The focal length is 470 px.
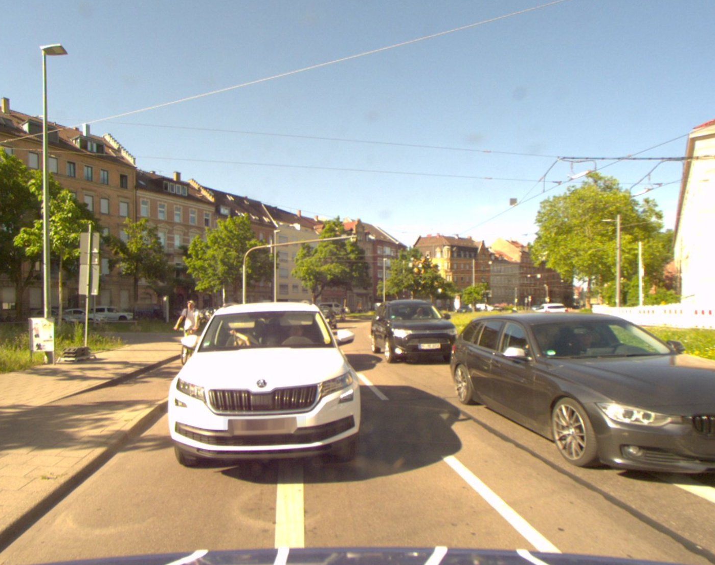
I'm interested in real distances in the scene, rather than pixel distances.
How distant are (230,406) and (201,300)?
61.7 metres

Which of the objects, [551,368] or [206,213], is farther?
[206,213]

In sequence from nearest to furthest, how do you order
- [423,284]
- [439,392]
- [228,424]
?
[228,424] → [439,392] → [423,284]

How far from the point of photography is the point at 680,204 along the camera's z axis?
193 feet

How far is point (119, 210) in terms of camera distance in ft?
168

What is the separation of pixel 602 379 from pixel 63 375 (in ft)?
35.8

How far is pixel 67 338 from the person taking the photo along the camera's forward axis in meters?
16.6

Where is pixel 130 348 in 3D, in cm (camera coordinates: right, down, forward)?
(-903, 262, 1711)

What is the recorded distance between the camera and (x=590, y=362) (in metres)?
6.45

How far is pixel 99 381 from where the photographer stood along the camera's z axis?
9753 millimetres

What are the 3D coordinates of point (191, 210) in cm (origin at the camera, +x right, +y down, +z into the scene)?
(-2273, -972, 6099)

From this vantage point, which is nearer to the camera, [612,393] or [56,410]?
[612,393]

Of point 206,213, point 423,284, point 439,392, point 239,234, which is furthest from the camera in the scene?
point 423,284

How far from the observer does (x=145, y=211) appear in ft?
180

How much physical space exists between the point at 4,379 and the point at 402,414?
877 centimetres

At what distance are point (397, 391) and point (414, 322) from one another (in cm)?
518

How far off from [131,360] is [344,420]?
1184cm

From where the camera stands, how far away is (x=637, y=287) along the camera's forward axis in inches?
1763

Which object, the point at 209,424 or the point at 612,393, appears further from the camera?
the point at 612,393

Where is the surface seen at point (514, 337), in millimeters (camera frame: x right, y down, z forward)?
(1892, 708, 6179)

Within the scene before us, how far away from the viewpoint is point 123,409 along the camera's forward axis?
7.04 meters

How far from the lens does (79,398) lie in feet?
26.1

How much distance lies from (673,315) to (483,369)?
24646 millimetres
